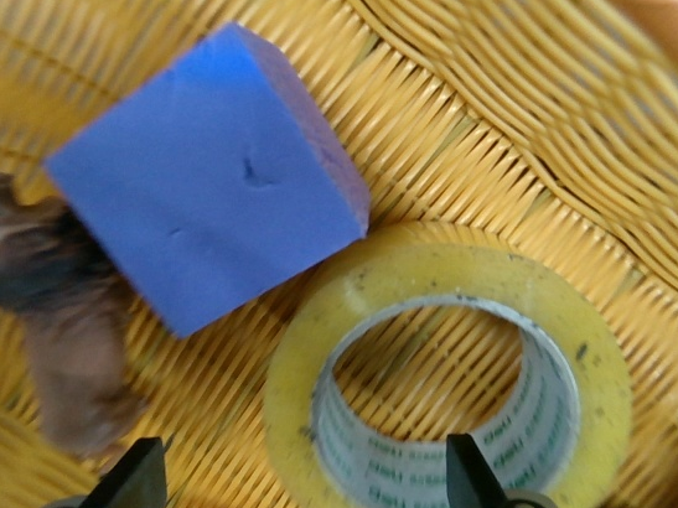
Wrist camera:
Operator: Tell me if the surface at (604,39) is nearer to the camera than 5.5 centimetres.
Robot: no
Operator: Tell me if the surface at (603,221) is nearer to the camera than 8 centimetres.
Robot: no
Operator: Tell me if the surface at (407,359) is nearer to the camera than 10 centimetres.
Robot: no
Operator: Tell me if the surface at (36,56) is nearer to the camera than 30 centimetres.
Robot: yes
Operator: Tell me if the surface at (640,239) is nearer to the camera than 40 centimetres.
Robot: yes
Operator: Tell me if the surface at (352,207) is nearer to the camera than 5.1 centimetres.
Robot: no
